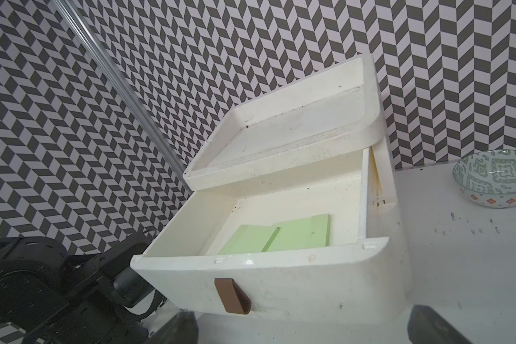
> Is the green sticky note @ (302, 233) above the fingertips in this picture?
Yes.
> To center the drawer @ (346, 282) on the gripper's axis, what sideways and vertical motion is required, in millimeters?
Aligning the claw with the drawer @ (346, 282) in the gripper frame takes 37mm to the right and 40mm down.
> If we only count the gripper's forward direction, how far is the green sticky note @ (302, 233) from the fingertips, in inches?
About 6.0in, forward only.
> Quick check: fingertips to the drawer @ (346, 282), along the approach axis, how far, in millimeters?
52mm along the approach axis.
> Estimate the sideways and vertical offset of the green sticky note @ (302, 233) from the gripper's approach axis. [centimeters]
Move the gripper 1.6cm to the right and 8.1cm down.
